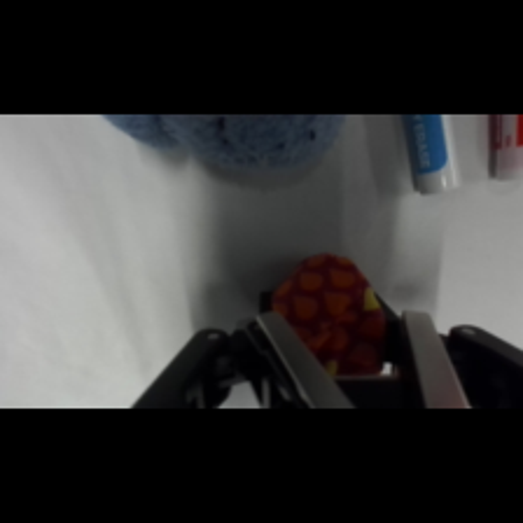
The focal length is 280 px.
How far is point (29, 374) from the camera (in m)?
0.176
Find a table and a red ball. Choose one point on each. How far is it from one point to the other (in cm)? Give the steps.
Table: at (106, 257), depth ≈ 15.7 cm
Red ball: at (330, 309), depth ≈ 12.1 cm
Offset across the image ≈ 11.8 cm
Depth offset = 15.7 - 12.1 = 3.6 cm
Total distance = √(offset across the image² + depth offset²) = √(11.8² + 3.6²) = 12.3 cm
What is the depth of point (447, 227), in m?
0.157
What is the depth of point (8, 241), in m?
0.154
